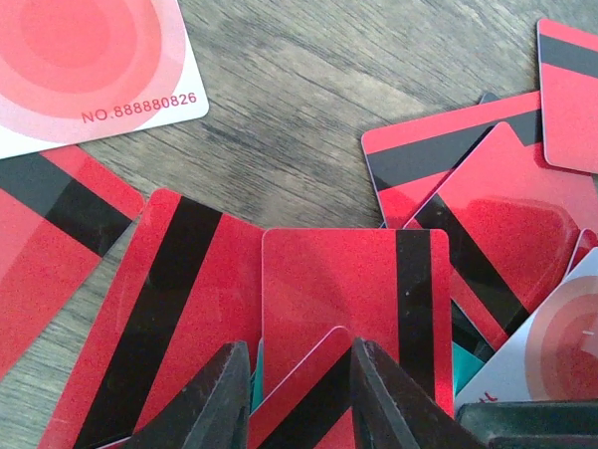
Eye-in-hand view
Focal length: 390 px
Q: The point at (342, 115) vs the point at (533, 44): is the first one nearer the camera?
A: yes
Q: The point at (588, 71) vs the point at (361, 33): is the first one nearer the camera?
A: no
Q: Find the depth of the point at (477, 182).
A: roughly 12.1 cm
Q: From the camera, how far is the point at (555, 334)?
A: roughly 12.4 cm
